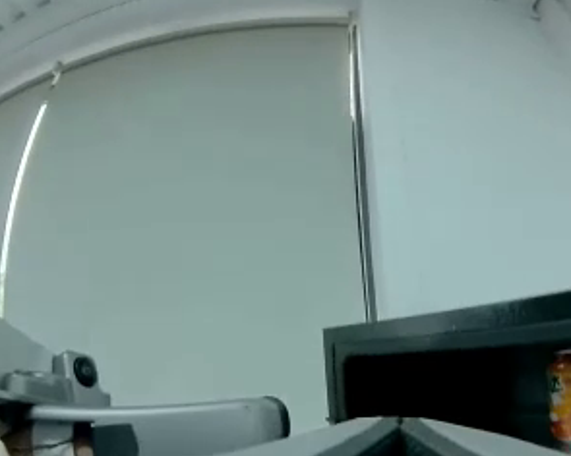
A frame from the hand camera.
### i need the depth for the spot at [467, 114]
869 millimetres

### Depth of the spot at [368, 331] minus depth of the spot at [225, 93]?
-1020 millimetres

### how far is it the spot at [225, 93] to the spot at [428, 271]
1118 millimetres

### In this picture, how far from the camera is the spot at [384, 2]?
1162 millimetres

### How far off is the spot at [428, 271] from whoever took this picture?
696 millimetres

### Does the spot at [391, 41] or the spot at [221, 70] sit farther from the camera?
the spot at [221, 70]

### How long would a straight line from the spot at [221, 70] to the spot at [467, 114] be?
1084 millimetres

